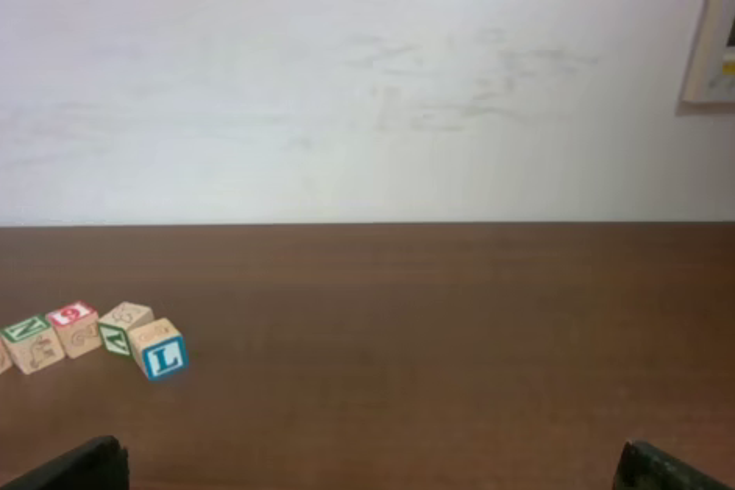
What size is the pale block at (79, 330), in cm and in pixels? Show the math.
Actual size ≈ 4.0 cm
Opposite edges: (68, 306), (88, 350)
Size in the image = sqrt((88 - 68)^2 + (350 - 306)^2) = 48 px
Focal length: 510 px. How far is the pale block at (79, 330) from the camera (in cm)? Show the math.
Depth = focal length * actual size / size in the image = 510 * 4.0 / 48 = 42.5 cm
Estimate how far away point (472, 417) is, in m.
0.342
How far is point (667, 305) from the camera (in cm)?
46.0
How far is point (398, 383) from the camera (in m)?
0.374
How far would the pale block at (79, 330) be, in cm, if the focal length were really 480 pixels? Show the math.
Depth = focal length * actual size / size in the image = 480 * 4.0 / 48 = 40.0 cm
